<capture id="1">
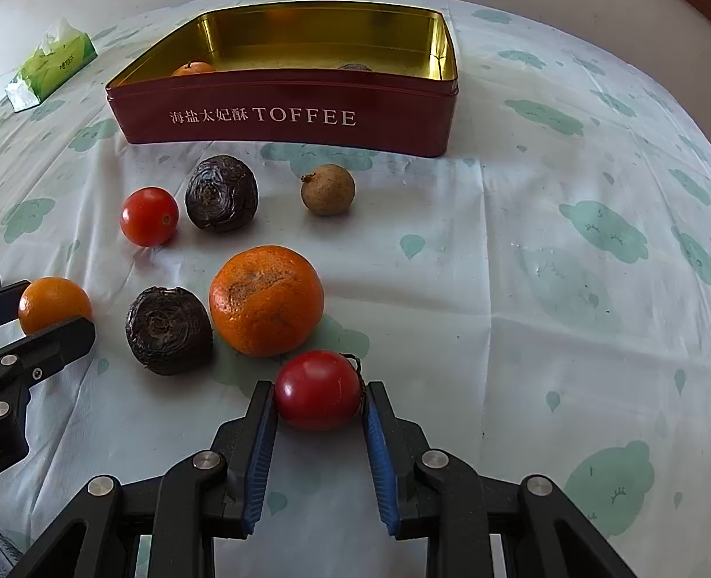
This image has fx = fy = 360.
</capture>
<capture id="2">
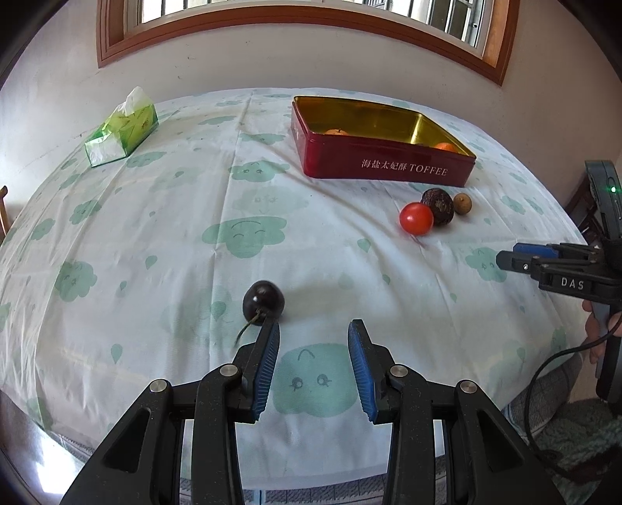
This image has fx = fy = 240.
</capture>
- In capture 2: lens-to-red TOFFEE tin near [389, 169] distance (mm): 249
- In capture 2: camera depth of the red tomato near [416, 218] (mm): 189
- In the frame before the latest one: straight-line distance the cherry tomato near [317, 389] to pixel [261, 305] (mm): 33
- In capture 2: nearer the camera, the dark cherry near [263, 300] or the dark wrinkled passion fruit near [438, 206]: dark cherry
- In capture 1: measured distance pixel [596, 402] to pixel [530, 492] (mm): 91
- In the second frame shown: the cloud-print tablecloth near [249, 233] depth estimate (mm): 188
